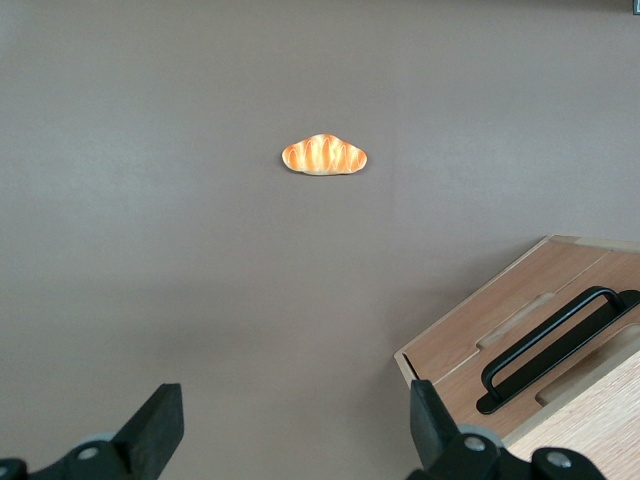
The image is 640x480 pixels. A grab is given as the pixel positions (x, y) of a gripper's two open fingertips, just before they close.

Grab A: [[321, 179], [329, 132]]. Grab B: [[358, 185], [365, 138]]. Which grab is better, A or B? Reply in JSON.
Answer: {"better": "A", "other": "off_balance"}

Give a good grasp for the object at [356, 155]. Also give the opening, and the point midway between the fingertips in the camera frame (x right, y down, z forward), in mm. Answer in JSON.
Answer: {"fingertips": [[325, 130], [325, 180]], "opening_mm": 81, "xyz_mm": [4, -147, 633]}

